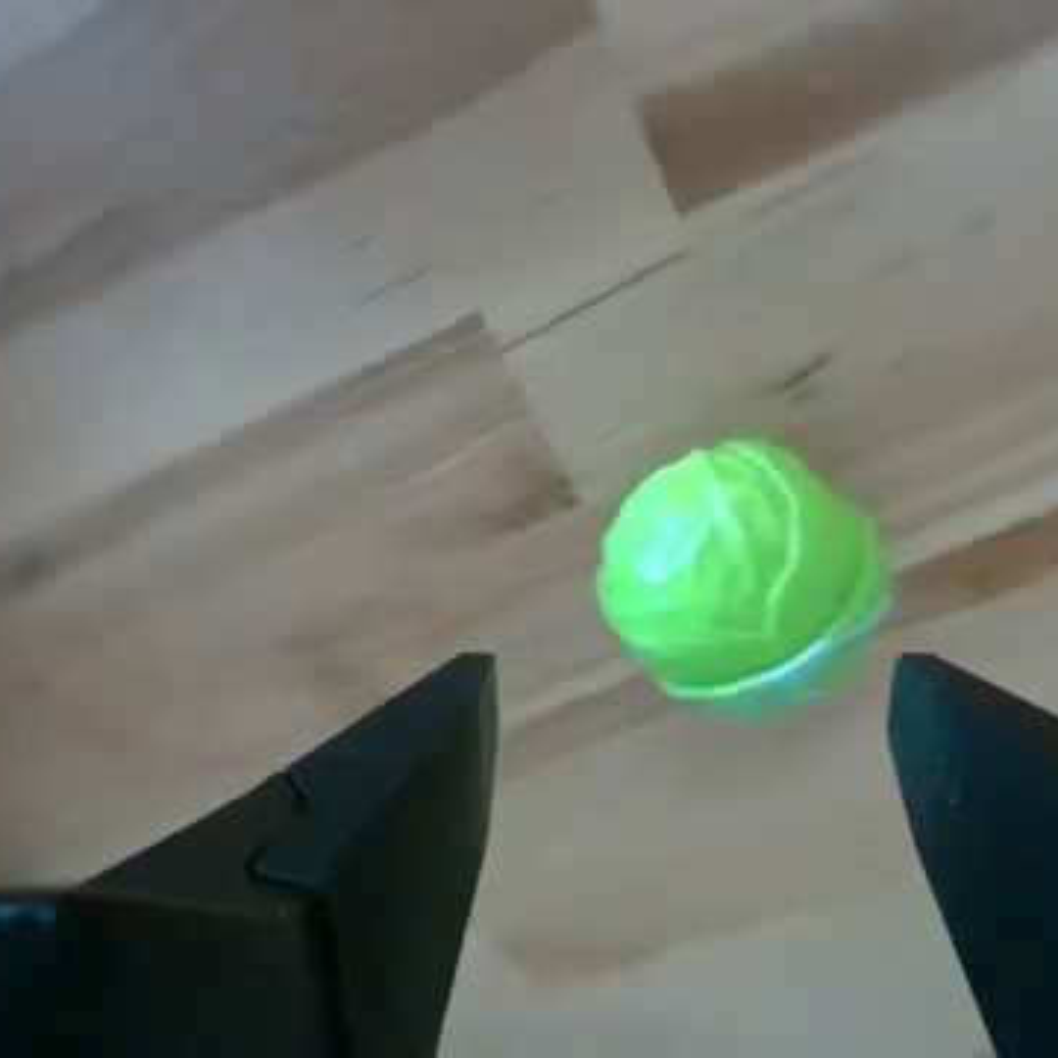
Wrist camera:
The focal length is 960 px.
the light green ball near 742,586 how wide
A grasp on the light green ball near 742,586 requires a jaw opening of about 4.9 centimetres.
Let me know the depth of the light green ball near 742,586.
The camera's distance to the light green ball near 742,586 comes out to 15.8 centimetres.
